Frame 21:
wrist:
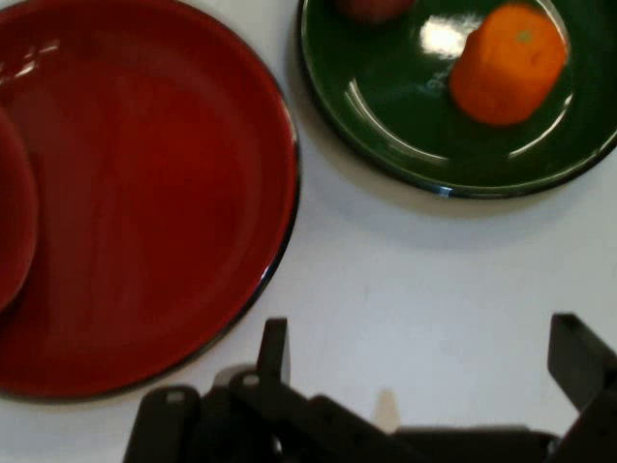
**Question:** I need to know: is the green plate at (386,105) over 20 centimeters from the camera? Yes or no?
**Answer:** Yes.

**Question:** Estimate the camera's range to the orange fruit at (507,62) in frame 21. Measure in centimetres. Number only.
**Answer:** 34.9

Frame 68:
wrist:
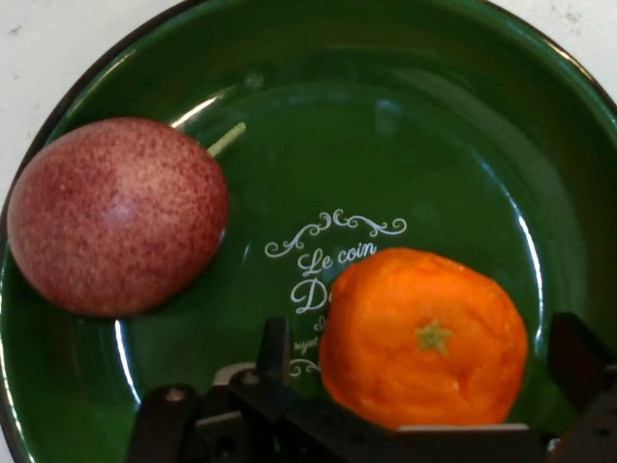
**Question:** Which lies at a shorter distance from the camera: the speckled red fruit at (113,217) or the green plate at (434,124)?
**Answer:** speckled red fruit

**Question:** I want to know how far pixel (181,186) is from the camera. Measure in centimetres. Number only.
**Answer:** 17.2

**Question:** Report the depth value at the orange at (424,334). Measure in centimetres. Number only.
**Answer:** 16.9

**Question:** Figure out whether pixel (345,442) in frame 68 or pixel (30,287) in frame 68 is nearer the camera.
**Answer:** pixel (345,442) in frame 68

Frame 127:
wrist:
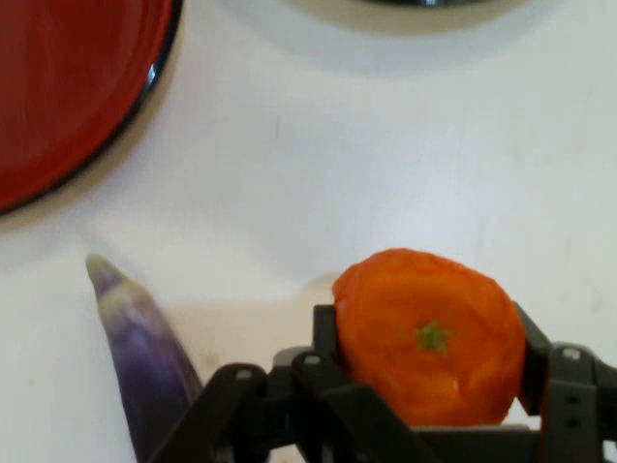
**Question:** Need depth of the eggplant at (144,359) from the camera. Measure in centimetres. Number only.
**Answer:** 25.6

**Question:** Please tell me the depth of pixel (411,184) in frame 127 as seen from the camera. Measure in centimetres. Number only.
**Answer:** 29.2

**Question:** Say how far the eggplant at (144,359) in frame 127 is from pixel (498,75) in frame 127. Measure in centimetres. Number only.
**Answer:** 21.7

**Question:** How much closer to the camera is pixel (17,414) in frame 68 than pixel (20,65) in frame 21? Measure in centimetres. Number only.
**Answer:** 19.3

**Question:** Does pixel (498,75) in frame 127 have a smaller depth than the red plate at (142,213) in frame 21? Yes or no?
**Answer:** Yes.

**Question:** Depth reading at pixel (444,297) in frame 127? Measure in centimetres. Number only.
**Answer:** 15.4

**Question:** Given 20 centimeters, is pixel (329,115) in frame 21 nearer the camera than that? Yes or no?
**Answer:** No.

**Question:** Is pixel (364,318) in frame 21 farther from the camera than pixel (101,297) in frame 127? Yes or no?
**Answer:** Yes.

